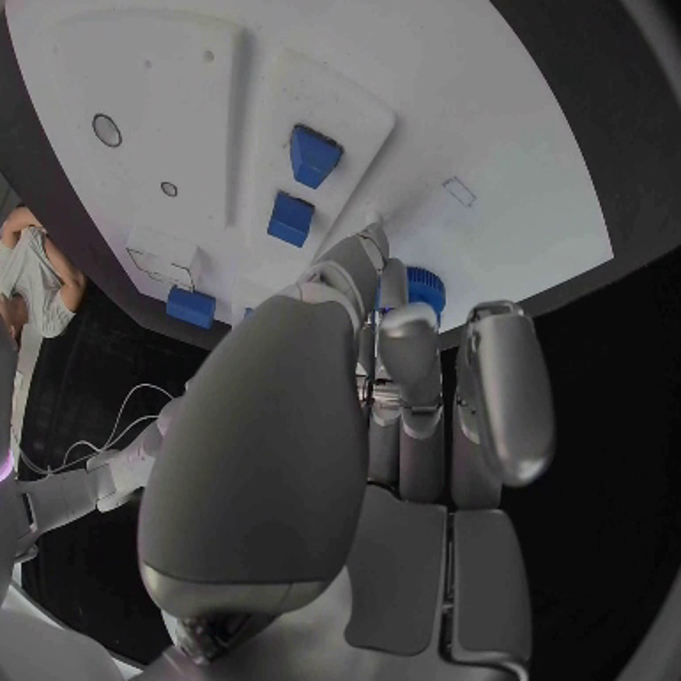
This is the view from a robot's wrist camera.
Out of the surface at (517, 250) and the surface at (359, 172), which one is the farther away?
=> the surface at (517, 250)
Looking at this photo, would you say the surface at (204, 236) is nearer to the camera than the surface at (324, 183)? True or false?
=> false
Which has the larger depth value, the surface at (137, 308) or the surface at (515, 248)?
=> the surface at (137, 308)
How much distance separates the camera from the surface at (388, 137)? Report lengths in cm.
=> 8.9cm
